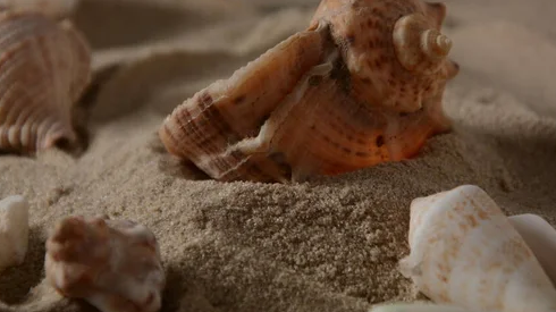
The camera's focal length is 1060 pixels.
I need to know: is the seashell at column 322, row 93 over 0.1 meters from the camera?
(a) No (b) Yes
Answer: b
Estimate the camera's range to the spot at pixel column 377, row 241.
(a) 0.129 meters (b) 0.274 meters (c) 0.189 meters (d) 0.089 meters
Answer: c
Distance from camera: which is greater, the spot at pixel column 152, row 15 or the spot at pixel column 76, row 49?
(a) the spot at pixel column 76, row 49 (b) the spot at pixel column 152, row 15
Answer: b
What distance separates the spot at pixel column 271, row 173 from the camera?
(a) 0.071 meters (b) 0.335 meters (c) 0.200 meters (d) 0.119 meters
Answer: c
How far is the spot at pixel column 76, row 49 located from the seashell at column 322, row 93?
(a) 0.128 meters (b) 0.073 meters (c) 0.042 meters (d) 0.224 meters
Answer: b
